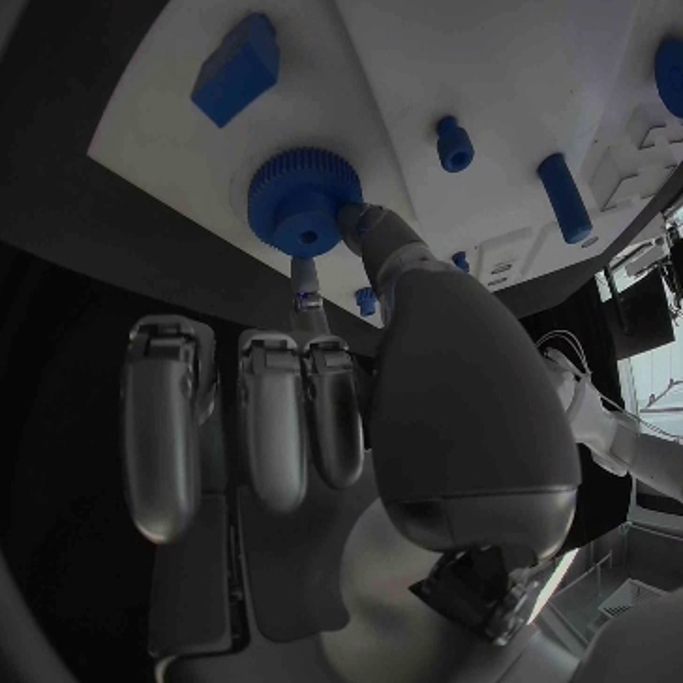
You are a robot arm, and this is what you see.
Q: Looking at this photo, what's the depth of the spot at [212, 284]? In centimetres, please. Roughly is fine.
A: 20
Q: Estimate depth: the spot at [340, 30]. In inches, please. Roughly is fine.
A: 2
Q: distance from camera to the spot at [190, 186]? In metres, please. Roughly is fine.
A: 0.10
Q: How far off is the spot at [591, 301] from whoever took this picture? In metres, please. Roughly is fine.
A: 1.04
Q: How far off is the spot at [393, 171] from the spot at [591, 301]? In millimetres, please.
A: 1755
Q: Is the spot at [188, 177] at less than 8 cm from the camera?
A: No.
